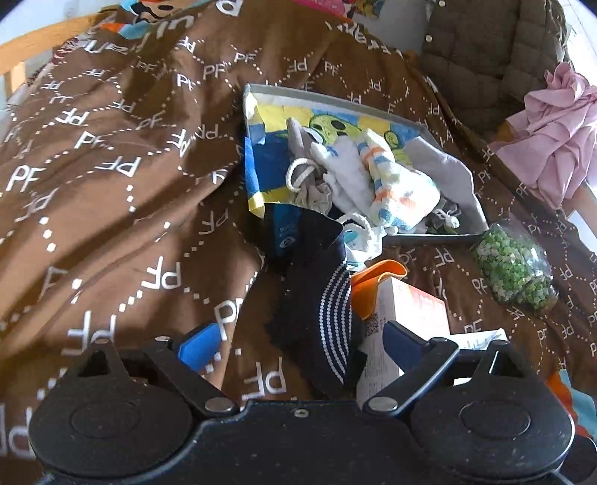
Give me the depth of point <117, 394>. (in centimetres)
5.7 cm

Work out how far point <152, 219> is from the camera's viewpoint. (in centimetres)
17.2 cm

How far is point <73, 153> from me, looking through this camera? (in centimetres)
17.1 cm

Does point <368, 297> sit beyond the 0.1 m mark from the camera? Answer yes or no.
yes

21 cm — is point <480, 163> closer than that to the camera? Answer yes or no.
no

